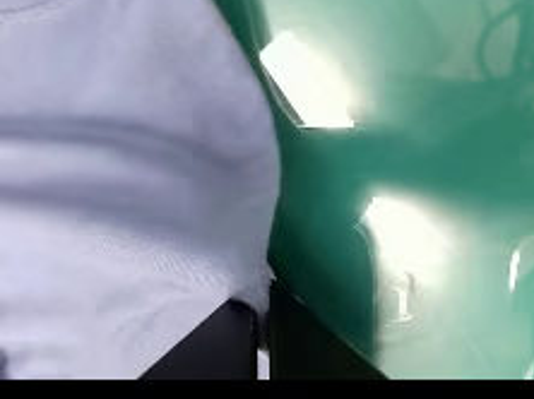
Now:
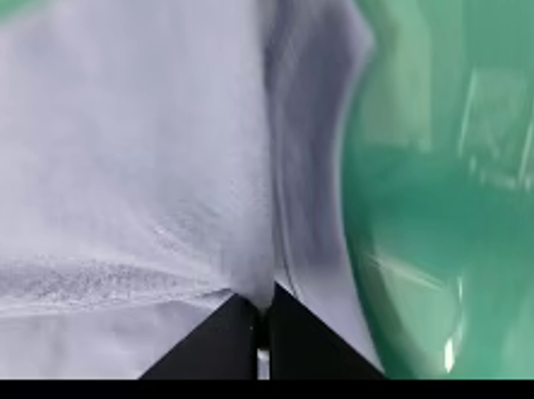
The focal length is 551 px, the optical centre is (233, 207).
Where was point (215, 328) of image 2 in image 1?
on the gripper
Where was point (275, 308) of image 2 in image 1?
on the gripper
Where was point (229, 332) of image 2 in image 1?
on the gripper
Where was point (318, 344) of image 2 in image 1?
on the gripper
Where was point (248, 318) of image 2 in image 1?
on the gripper
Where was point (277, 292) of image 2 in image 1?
on the gripper
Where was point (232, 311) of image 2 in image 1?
on the gripper
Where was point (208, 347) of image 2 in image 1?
on the gripper
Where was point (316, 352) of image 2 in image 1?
on the gripper
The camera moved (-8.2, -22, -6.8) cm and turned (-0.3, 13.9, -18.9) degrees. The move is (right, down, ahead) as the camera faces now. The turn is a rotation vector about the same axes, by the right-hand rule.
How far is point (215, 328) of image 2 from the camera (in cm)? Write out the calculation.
Match in image 1: it moves with the camera, so can't triangulate
Depth by eye ≈ 12.7 cm
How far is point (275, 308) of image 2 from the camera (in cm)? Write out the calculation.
Match in image 1: it moves with the camera, so can't triangulate
Depth by eye ≈ 14.1 cm
